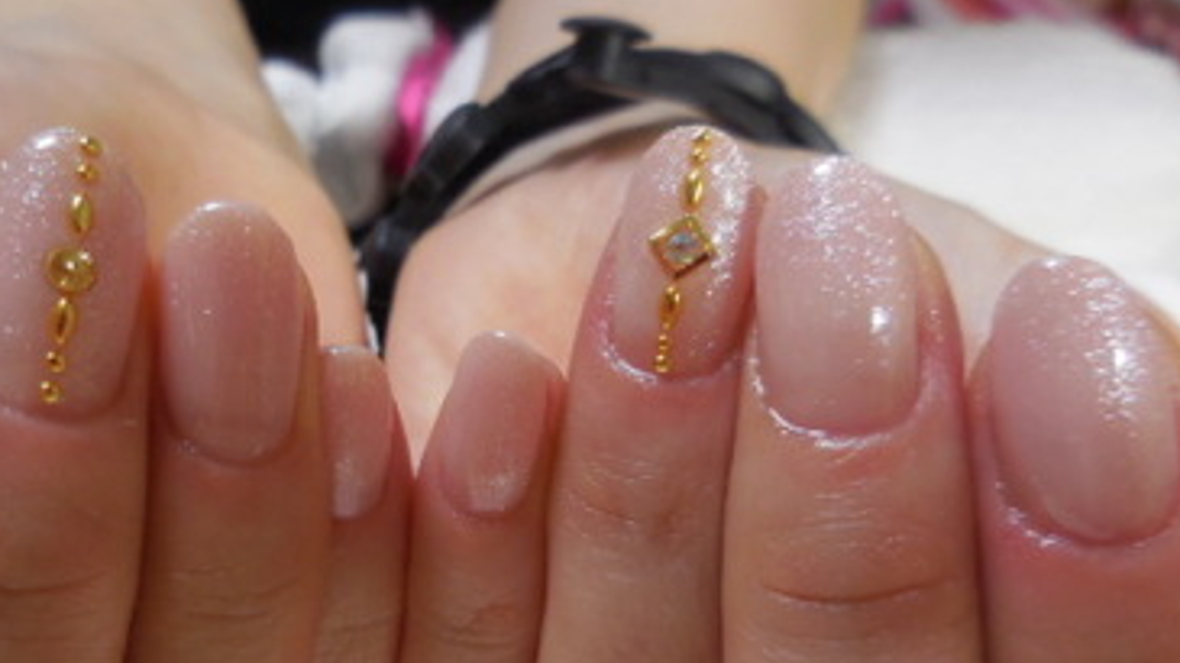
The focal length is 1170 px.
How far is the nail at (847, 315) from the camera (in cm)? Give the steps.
Endpoints: (837, 161), (837, 436)
True size ~ 2.0 cm
Apparent size = 436 - 161 = 275 px
Depth = focal length * true size / apparent size = 1170 * 2.0 / 275 = 8.5 cm
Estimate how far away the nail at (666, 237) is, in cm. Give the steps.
Endpoints: (694, 129), (660, 377)
True size ~ 2.0 cm
Apparent size = sqrt((694 - 660)**2 + (377 - 129)**2) = 250 px
Depth = focal length * true size / apparent size = 1170 * 2.0 / 250 = 9.4 cm
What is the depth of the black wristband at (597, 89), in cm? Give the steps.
Endpoints: (370, 327), (827, 130)
True size ~ 7.0 cm
Apparent size = sqrt((827 - 370)**2 + (327 - 130)**2) = 498 px
Depth = focal length * true size / apparent size = 1170 * 7.0 / 498 = 16.4 cm
